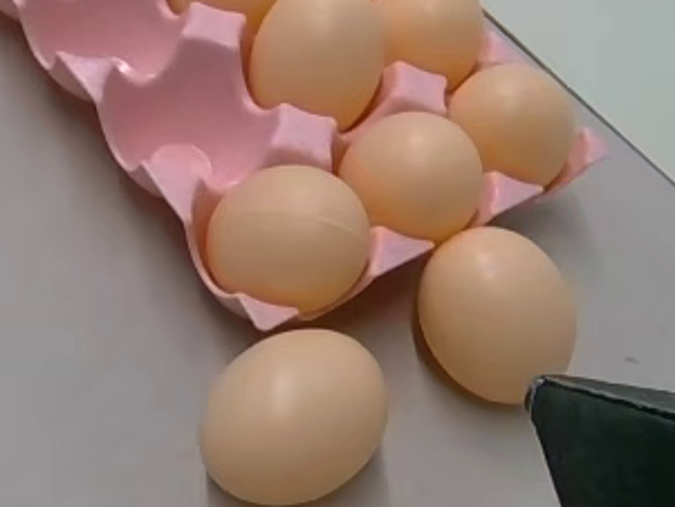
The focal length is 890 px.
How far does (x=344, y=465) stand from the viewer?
0.645 feet

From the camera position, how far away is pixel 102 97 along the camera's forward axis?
0.790 feet

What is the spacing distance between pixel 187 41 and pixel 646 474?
0.690 feet

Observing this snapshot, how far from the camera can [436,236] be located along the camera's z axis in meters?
0.246

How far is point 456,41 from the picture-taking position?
0.288m

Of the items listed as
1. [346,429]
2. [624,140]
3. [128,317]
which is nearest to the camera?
[346,429]

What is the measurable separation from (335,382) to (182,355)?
53 mm

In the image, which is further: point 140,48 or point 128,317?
point 140,48

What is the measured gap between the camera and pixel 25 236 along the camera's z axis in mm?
245

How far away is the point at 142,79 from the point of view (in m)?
0.259

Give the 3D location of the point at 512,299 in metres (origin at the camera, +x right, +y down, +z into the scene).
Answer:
(0.043, 0.012, 0.233)

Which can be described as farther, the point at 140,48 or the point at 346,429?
the point at 140,48

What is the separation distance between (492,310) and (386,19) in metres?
0.106

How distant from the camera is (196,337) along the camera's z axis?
0.783 feet

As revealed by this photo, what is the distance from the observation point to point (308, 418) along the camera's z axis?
0.193m

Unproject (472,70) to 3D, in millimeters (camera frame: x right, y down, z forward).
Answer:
(41, -57, 295)

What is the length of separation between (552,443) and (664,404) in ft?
0.071

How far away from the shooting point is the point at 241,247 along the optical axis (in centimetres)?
22.3

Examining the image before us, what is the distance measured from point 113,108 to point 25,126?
0.157ft

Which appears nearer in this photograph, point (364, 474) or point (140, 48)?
point (364, 474)

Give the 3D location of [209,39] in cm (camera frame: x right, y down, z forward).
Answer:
(-3.8, -6.3, 26.4)

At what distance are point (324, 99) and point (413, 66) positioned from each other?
0.117 ft

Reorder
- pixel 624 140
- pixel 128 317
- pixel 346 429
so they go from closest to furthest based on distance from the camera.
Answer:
1. pixel 346 429
2. pixel 128 317
3. pixel 624 140
